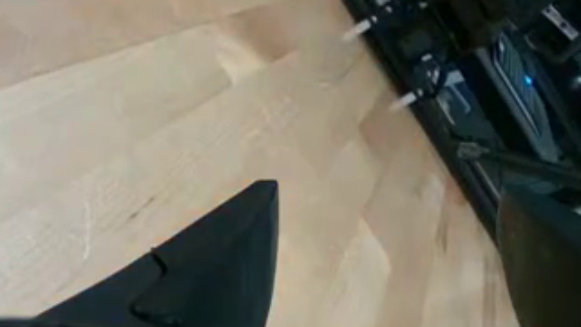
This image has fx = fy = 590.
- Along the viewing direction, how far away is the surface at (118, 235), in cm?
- 26.4 cm
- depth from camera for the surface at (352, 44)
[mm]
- 666 mm
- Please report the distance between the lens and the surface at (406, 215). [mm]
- 557 mm
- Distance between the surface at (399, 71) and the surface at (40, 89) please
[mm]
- 540 mm
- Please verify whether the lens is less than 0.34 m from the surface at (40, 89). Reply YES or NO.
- YES
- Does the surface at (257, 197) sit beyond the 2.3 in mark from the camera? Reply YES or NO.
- YES
